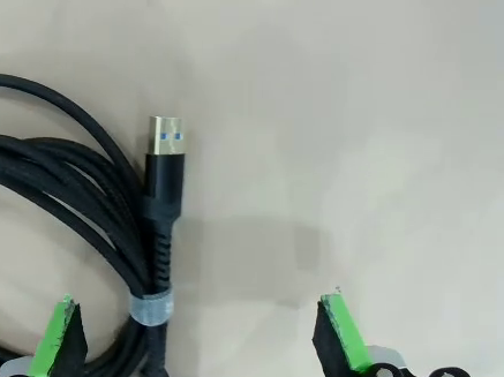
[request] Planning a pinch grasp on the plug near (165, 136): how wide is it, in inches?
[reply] 0.5
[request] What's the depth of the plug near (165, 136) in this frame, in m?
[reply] 0.134
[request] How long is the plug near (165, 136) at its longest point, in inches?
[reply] 1.4
